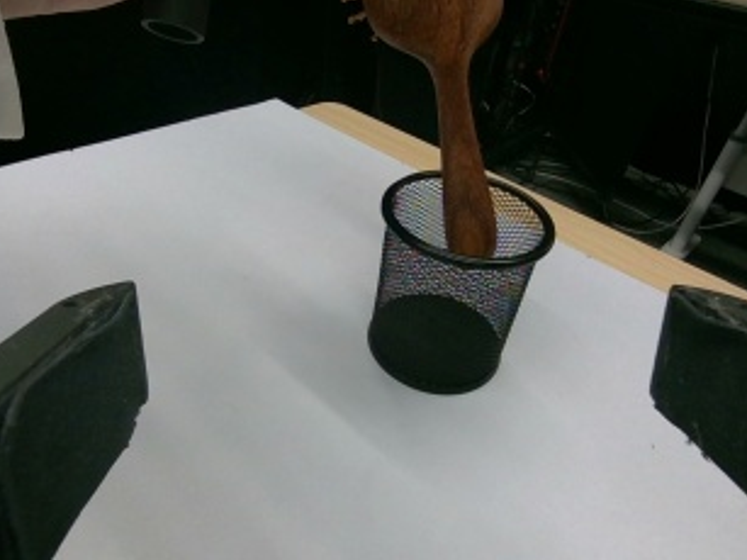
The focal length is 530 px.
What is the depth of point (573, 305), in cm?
37.5
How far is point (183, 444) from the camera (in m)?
0.263
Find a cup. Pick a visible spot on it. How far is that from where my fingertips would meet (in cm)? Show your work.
Where the fingertips would meet: at (391, 298), depth ≈ 11.2 cm
Cup: at (448, 295), depth ≈ 25.8 cm
Forward = object depth − fingertip depth = 25.8 − 11.2 = 14.6 cm
Right of the fingertips ≈ 4.0 cm
Down from the fingertips ≈ 0.7 cm
Straight-line distance = √(forward² + right² + down²) = √(14.6² + 4.0² + 0.7²) = 15.2 cm
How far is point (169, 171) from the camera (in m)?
0.475
